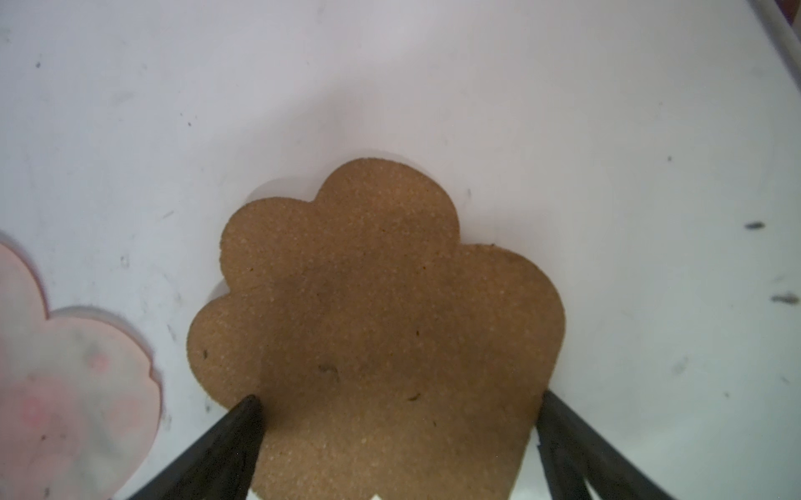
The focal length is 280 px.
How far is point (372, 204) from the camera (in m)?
0.09
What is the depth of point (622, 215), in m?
0.09
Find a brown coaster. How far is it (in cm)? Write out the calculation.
Pixel: (390, 334)
Edges: (190, 329), (563, 329)
Apparent span = 563 - 190 = 373 px
Actual span ~ 12.2 cm
Distance = focal length * actual span / apparent span = 280 * 12.2 / 373 = 9.2 cm
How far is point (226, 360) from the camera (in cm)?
9.4
